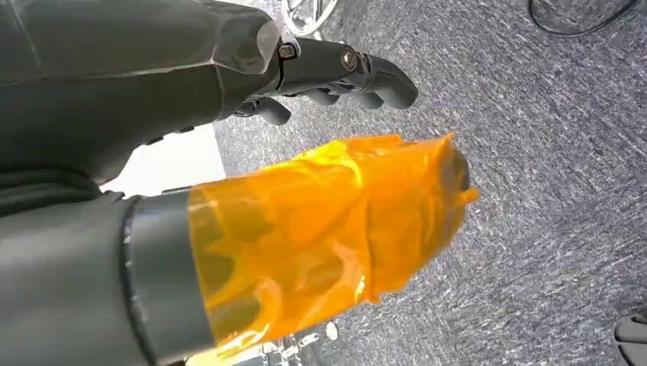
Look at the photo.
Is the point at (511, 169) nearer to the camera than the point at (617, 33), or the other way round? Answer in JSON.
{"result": "point at (617, 33)"}

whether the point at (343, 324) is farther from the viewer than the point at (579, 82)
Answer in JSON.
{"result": true}

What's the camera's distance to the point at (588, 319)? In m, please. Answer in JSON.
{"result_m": 0.466}

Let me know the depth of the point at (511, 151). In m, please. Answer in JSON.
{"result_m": 0.547}

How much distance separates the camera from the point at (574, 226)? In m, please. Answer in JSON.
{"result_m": 0.476}

